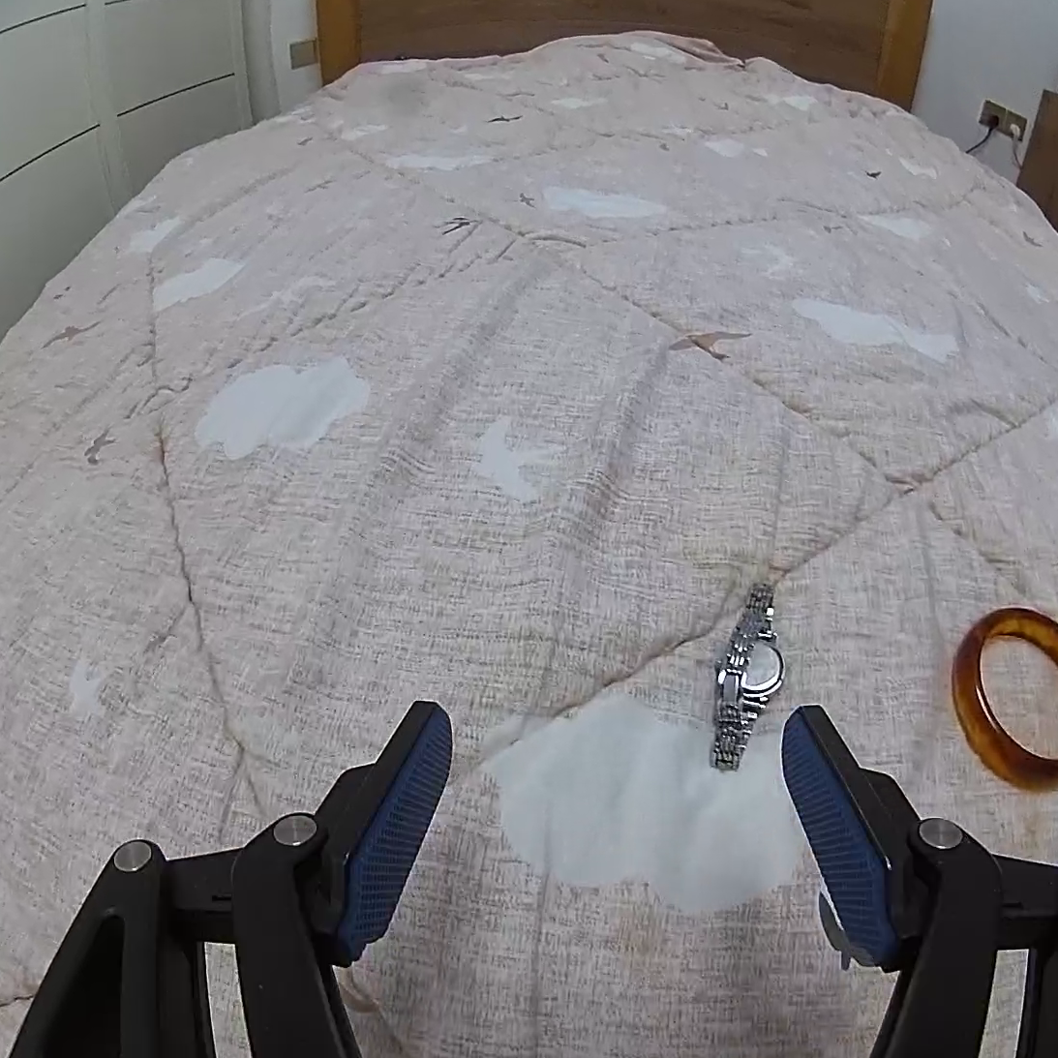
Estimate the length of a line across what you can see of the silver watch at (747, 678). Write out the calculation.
Physical size ≈ 2.2 cm
Edge pixels: (718, 665), (775, 692)
Apparent size = sqrt((775 - 718)^2 + (692 - 665)^2) = 63 px
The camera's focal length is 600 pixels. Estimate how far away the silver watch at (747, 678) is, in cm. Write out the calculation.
Depth = focal length * physical size / apparent size = 600 * 2.2 / 63 = 21.0 cm
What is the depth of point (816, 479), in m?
0.256
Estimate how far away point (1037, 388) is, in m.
0.354
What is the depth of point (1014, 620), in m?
0.205
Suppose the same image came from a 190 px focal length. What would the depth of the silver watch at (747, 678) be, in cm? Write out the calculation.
Depth = focal length * physical size / apparent size = 190 * 2.2 / 63 = 6.6 cm
